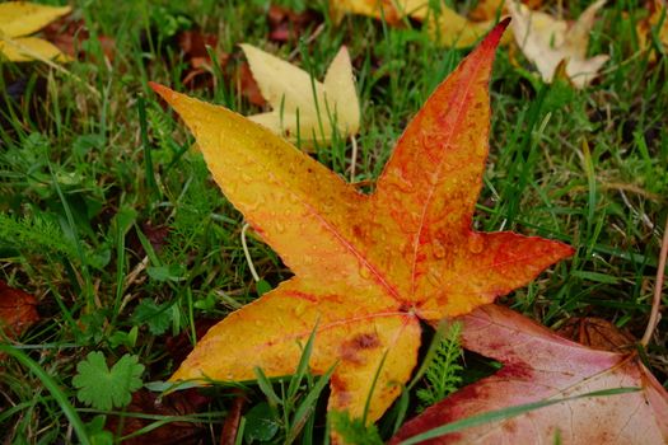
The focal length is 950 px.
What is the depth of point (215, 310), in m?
0.301
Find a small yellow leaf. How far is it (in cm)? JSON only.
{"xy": [306, 98], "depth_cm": 35.0}
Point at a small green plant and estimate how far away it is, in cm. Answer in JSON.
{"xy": [443, 369], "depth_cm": 26.8}
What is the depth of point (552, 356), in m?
0.256
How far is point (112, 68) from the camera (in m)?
0.408
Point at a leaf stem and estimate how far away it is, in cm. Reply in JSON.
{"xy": [657, 290], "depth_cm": 27.6}
